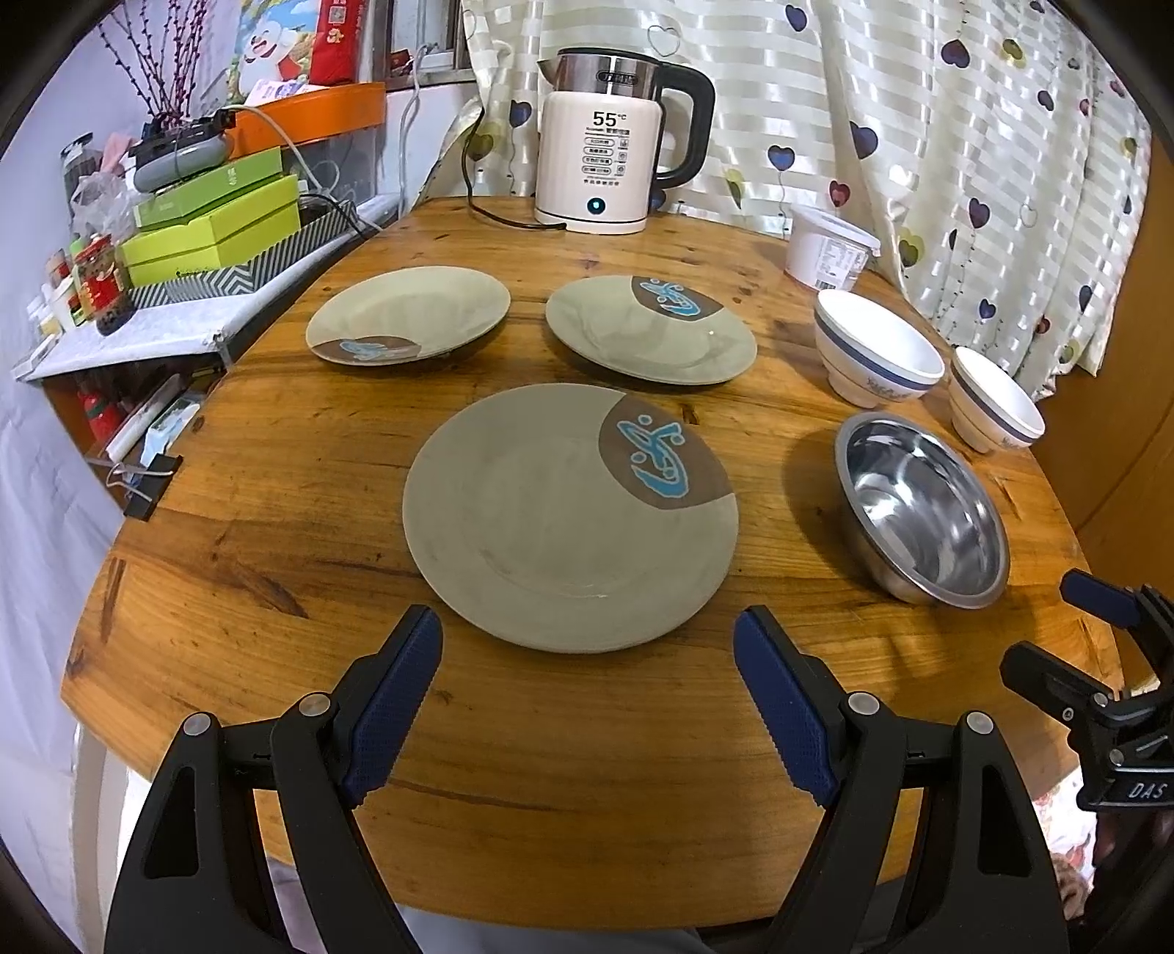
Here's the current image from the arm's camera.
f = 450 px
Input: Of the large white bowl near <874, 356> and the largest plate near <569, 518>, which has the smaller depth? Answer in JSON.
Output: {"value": "largest plate"}
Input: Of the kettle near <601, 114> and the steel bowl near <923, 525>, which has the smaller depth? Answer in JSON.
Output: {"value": "steel bowl"}
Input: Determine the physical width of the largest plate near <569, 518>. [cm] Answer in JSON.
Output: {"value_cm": 15}
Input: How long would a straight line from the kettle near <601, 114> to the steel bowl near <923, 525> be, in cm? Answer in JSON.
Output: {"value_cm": 49}
